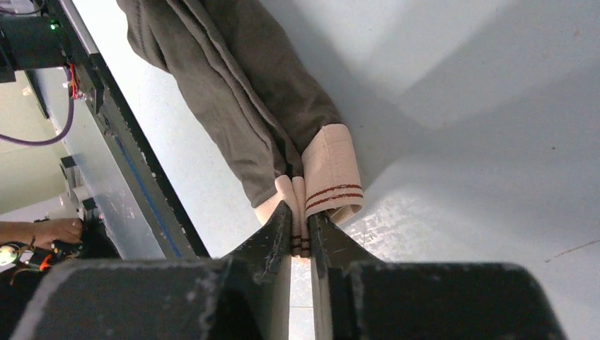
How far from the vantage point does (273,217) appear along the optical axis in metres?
0.117

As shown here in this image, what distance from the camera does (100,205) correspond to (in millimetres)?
714

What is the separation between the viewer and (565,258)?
0.327 feet

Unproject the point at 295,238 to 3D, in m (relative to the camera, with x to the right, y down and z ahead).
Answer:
(-0.003, 0.028, 0.126)

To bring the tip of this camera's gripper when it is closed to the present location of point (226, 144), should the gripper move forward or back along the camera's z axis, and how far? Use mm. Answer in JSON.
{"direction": "forward", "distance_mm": 32}

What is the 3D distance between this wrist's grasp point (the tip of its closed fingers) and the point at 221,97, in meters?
0.074

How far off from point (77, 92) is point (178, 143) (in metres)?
0.271

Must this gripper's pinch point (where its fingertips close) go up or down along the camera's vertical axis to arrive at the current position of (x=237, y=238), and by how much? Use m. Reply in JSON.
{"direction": "down", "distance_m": 0.042}

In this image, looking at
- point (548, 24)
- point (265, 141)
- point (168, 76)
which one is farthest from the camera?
point (168, 76)

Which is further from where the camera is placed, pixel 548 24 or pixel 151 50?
pixel 151 50

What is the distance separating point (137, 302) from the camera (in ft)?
0.102

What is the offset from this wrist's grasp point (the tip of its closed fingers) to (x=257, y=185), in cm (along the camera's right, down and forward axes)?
(-2.5, -0.9, 1.9)

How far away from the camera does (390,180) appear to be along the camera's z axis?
5.40 inches

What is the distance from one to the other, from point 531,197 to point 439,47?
2.34 inches

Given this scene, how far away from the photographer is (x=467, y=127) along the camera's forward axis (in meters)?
0.107

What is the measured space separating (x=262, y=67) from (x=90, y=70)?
0.353 meters

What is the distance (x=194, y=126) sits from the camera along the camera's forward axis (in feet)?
0.824

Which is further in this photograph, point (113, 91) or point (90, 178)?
point (90, 178)

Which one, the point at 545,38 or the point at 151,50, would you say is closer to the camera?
the point at 545,38

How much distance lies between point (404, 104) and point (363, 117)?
0.067ft

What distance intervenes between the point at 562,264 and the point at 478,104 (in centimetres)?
6.1

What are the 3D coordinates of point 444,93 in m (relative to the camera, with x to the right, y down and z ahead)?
(0.051, -0.028, 0.108)

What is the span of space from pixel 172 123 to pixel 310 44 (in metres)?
0.189

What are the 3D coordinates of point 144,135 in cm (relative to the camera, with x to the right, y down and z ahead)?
(-19.4, -4.4, 37.3)

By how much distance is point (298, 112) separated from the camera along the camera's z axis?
0.143 m

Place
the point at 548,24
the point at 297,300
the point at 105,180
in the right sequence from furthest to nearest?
the point at 105,180 → the point at 297,300 → the point at 548,24

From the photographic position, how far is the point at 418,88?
114mm
